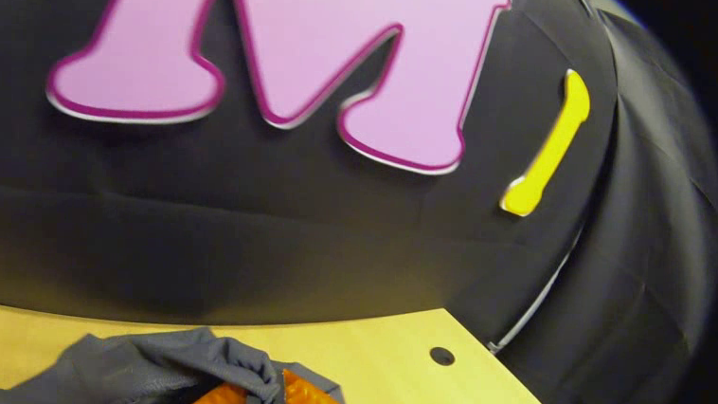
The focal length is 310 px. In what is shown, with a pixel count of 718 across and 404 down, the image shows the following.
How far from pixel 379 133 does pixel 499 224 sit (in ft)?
1.040

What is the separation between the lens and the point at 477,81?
27.2 cm

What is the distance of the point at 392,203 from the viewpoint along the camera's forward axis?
31.0 centimetres

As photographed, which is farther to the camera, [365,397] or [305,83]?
[365,397]

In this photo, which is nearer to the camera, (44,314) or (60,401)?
(60,401)

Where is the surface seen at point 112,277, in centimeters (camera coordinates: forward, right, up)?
(21.5, -23.7, -8.1)

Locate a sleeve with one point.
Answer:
(117, 392)

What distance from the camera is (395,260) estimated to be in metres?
0.386

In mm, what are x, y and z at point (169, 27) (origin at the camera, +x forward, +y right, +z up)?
(130, -101, 128)

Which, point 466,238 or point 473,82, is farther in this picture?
point 466,238

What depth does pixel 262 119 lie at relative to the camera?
198 millimetres

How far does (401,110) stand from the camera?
24.7 centimetres

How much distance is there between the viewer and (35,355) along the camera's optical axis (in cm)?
15.6

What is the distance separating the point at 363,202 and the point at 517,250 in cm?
44.9

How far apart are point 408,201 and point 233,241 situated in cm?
18.3

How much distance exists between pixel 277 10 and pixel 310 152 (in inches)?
4.89

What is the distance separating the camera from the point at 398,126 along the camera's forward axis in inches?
10.04

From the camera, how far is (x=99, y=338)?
0.226m
